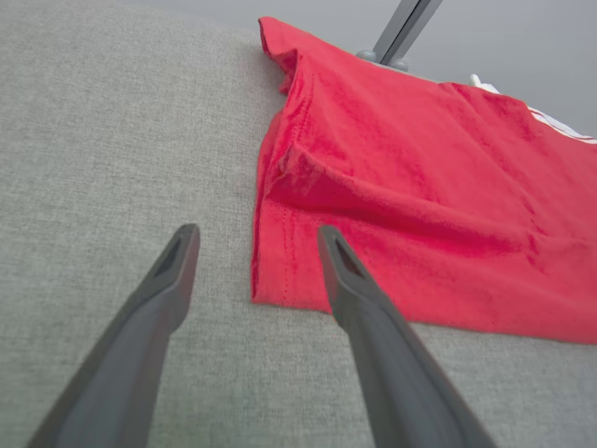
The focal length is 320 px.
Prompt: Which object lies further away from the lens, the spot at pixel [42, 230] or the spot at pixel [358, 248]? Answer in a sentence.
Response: That would be the spot at pixel [358, 248].

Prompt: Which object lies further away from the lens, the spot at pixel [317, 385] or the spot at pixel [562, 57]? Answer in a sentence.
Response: That would be the spot at pixel [562, 57].

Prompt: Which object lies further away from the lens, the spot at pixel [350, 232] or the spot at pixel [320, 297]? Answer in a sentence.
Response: That would be the spot at pixel [350, 232].

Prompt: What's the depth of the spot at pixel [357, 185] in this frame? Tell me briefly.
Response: Somewhere near 0.164 m.

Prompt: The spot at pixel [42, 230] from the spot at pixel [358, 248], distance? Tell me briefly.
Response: About 0.147 m, straight-line.

